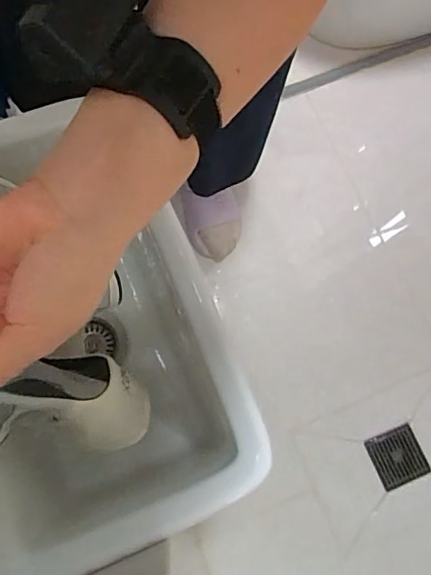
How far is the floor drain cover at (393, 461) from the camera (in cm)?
91.1
